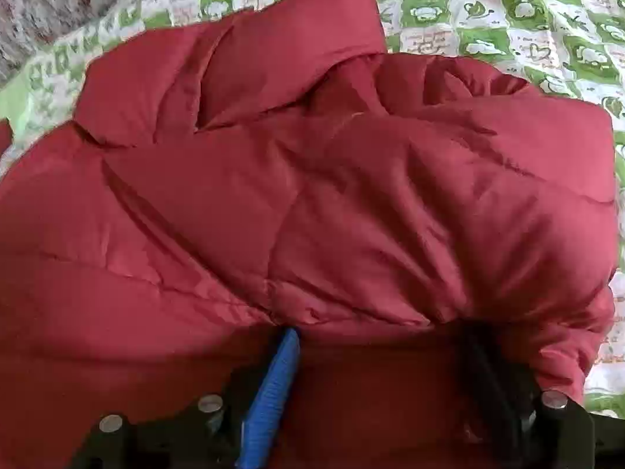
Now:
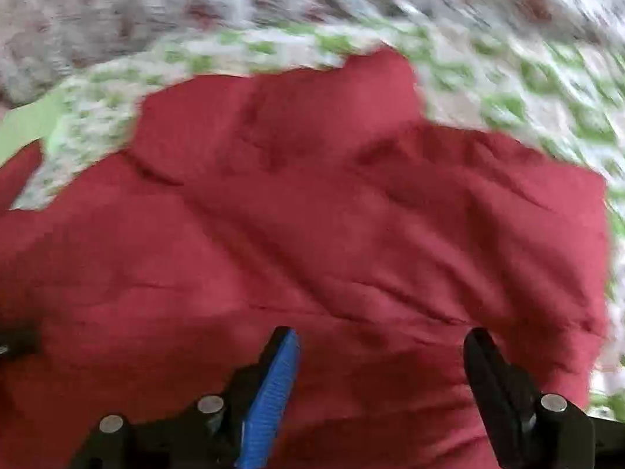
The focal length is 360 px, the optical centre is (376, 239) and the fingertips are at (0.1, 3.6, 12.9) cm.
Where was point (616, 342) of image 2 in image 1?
out of view
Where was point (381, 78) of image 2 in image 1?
[332, 7]
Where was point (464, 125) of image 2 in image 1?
[431, 53]
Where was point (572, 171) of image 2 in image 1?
[567, 107]
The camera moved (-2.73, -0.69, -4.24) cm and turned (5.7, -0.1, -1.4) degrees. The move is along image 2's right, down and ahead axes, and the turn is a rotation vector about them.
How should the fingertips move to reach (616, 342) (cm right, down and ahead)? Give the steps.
Same point in image 1: out of view, so can't triangulate
Estimated depth ≈ 15.9 cm
Right of the camera ≈ 13.1 cm
Down from the camera ≈ 5.6 cm
Offset = (right, down, depth) - fingertips = (13.1, 5.6, 15.9) - (0.1, 3.6, 12.9) = (13.0, 2.0, 3.0) cm
Is that point where the fingertips would close? no
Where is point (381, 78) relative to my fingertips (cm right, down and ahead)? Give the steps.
Same point in image 1: (332, 7)
Lens distortion: too large to triangulate
Estimated depth ≈ 24.4 cm
Right of the camera ≈ 0.4 cm
Down from the camera ≈ -11.8 cm
Offset = (right, down, depth) - fingertips = (0.4, -11.8, 24.4) - (0.1, 3.6, 12.9) = (0.3, -15.4, 11.5) cm
Is that point where the fingertips would close? no
